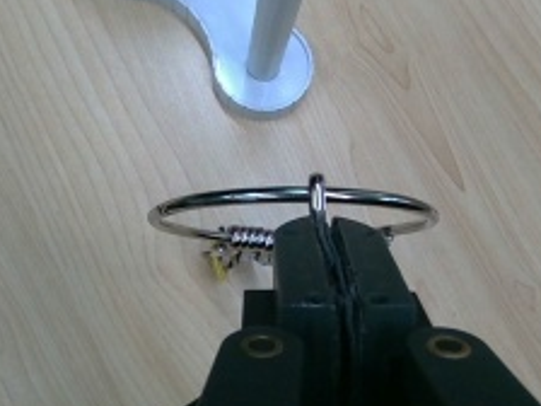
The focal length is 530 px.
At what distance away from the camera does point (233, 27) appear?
30.9 centimetres

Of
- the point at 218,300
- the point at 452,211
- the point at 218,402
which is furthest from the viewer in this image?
the point at 452,211

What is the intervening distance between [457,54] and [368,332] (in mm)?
303

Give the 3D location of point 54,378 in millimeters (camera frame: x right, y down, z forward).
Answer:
(-115, 93, 275)

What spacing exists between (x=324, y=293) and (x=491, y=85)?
300 millimetres

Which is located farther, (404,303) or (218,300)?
(218,300)

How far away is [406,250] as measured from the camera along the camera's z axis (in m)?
0.31

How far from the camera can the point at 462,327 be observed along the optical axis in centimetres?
30.6

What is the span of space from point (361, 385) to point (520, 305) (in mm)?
273

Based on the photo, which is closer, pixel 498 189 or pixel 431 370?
pixel 431 370

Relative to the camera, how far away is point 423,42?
0.34 meters

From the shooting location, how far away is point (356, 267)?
0.291 ft

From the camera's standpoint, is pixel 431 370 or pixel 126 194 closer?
pixel 431 370

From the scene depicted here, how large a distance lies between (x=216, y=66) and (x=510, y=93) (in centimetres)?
18.8

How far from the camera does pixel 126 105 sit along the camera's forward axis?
307 mm

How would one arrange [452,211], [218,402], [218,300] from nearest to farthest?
[218,402] → [218,300] → [452,211]

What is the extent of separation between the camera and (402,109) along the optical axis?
32.6 centimetres

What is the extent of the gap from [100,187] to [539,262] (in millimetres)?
266

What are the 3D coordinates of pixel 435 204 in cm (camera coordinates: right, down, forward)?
(10.0, 0.1, 31.7)

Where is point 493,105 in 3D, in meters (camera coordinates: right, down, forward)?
(0.142, -0.062, 0.334)

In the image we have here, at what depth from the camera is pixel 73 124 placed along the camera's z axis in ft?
0.99

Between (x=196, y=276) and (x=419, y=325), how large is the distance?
0.23 metres

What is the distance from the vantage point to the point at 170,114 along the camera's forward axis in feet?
1.01
